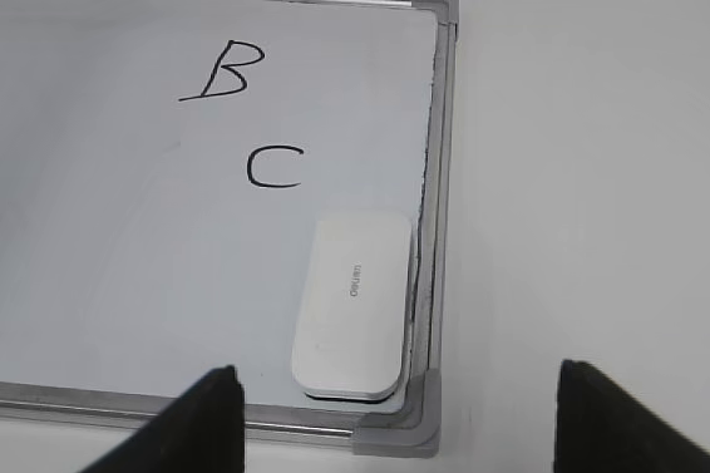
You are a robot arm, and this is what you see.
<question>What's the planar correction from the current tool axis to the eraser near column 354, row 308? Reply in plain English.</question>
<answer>To center the eraser near column 354, row 308 on the tool axis, the gripper moves 2.2cm to the left and 9.2cm down.</answer>
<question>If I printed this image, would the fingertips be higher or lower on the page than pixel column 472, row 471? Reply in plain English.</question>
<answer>In the image, the fingertips appear higher than pixel column 472, row 471.</answer>
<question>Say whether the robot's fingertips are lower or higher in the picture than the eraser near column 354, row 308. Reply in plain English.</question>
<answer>The robot's fingertips are lower in the picture.</answer>
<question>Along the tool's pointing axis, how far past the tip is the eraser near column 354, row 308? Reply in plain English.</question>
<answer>About 22.2cm, forward only.</answer>
